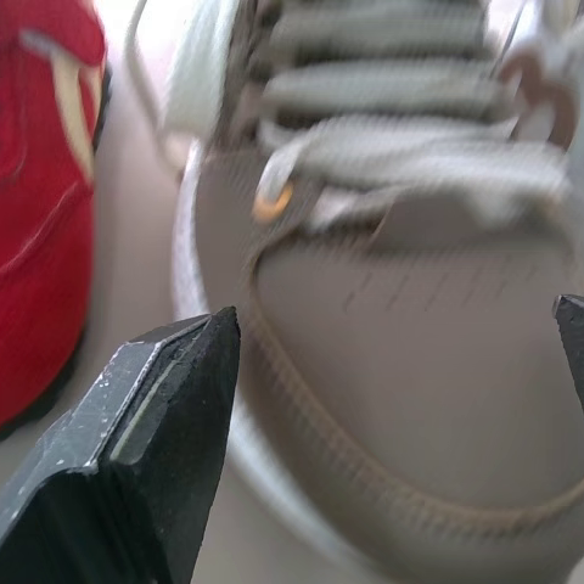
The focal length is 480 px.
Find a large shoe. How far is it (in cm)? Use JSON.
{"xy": [361, 207], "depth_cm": 9.9}
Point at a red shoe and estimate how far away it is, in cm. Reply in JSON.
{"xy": [32, 55], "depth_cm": 12.4}
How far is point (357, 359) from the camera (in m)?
0.095
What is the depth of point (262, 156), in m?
0.108
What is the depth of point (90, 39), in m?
0.141
